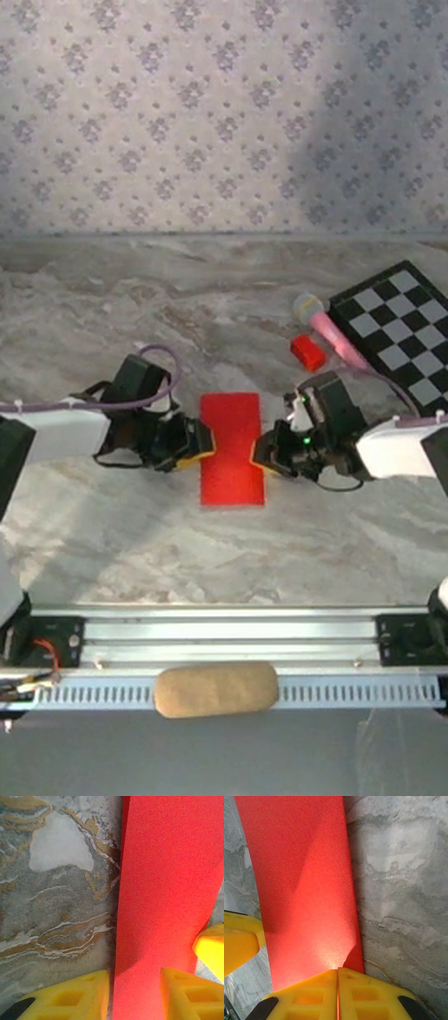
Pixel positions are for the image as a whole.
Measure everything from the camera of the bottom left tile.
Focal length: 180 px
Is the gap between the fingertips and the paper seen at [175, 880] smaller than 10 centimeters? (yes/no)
yes
